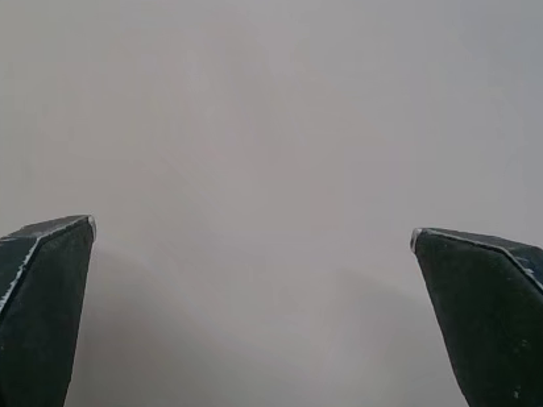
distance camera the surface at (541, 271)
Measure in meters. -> It's roughly 0.07 m from the lens.
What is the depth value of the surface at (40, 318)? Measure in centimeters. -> I'd estimate 7 cm.
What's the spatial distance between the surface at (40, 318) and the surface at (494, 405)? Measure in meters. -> About 0.07 m, straight-line.
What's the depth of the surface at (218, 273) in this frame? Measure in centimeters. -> The camera is 12 cm from the surface at (218, 273).
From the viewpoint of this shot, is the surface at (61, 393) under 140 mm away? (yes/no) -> yes
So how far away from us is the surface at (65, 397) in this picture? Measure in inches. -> It's 3 in away.
